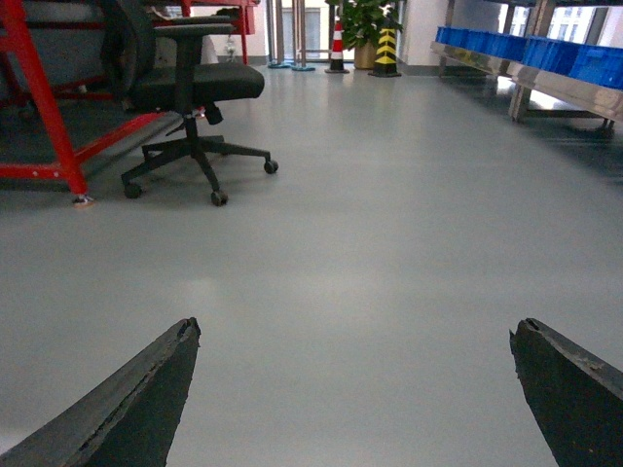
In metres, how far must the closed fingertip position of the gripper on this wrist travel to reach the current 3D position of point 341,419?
0.692

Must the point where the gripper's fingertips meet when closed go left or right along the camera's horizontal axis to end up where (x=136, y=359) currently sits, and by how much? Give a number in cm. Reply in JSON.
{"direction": "left", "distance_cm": 4.8}

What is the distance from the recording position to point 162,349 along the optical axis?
0.085m

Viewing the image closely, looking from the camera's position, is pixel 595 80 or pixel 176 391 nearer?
pixel 176 391

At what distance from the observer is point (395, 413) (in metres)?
0.729

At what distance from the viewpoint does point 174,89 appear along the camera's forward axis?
133.6 cm

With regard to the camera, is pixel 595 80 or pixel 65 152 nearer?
pixel 65 152

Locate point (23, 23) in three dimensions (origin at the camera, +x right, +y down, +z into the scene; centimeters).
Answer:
(-89.6, -67.1, 119.0)

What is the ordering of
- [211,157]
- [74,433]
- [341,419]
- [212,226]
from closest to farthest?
1. [74,433]
2. [341,419]
3. [212,226]
4. [211,157]

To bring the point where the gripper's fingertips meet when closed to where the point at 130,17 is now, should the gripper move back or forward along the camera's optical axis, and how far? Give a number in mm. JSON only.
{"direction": "forward", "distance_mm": 1148}

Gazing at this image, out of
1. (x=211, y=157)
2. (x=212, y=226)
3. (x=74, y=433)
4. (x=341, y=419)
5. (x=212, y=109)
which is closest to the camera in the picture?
(x=74, y=433)

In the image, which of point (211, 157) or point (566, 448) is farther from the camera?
point (211, 157)

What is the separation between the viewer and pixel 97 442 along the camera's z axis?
6.5 cm

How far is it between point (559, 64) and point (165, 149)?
77.00 inches

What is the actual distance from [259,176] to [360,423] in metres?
1.239

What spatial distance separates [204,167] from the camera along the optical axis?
60.33 inches

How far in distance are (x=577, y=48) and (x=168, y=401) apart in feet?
7.709

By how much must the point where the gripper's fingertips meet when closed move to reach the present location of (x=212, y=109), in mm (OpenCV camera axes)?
(-440, -574, 1503)

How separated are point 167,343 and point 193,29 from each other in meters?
1.354

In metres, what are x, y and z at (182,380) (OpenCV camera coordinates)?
(-0.032, 0.033, 0.092)

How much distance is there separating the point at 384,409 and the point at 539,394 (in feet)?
2.346

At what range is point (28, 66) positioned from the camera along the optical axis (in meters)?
1.224

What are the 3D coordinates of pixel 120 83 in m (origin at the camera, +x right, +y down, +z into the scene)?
(-0.672, -0.546, 1.322)

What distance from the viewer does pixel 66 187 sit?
64.59 inches

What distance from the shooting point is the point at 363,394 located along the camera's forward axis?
0.768 m

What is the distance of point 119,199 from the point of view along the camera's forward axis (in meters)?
1.532

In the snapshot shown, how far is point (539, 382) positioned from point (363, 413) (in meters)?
0.706
